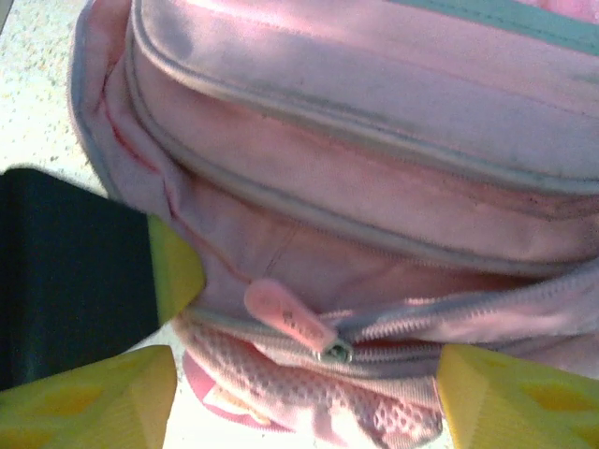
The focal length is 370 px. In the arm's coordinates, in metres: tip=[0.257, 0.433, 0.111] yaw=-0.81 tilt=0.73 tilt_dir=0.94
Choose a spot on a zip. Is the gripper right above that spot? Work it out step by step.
Zip: pixel (292, 319)
Going straight down, the gripper lands at: (318, 356)
Error right in the picture ~ -0.007 m
Error up in the picture ~ 0.011 m
Picture right, in the arm's axes = (cos(yaw), sin(yaw)) = (cos(-0.81), sin(-0.81)) = (0.689, -0.724)
Picture up, in the arm's axes = (-sin(yaw), cos(yaw)) = (0.724, 0.689)
Move = error right * picture right + error up * picture up = -0.007 * (0.689, -0.724) + 0.011 * (0.724, 0.689) = (0.003, 0.013) m
Goal = tip + move = (0.257, 0.433) + (0.003, 0.013) = (0.260, 0.446) m
Distance to move = sqrt(0.003**2 + 0.013**2) = 0.013 m
Lined up (within 0.02 m)? 0.013 < 0.02, so yes
